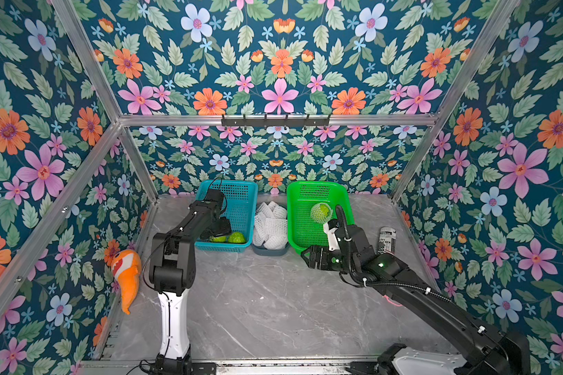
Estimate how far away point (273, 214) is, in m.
1.064
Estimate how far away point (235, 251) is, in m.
1.006
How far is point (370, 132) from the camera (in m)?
1.011
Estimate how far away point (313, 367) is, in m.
0.770
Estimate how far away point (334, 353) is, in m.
0.797
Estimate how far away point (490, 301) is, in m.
0.771
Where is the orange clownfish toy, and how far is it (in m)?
(127, 275), 0.884 m
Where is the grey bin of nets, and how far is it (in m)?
(258, 251), 1.011 m
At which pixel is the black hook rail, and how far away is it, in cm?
(265, 122), 93.5 cm
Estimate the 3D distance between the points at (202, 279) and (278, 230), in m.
0.347
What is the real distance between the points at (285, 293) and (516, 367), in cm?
60.0
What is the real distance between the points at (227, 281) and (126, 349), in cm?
38.1
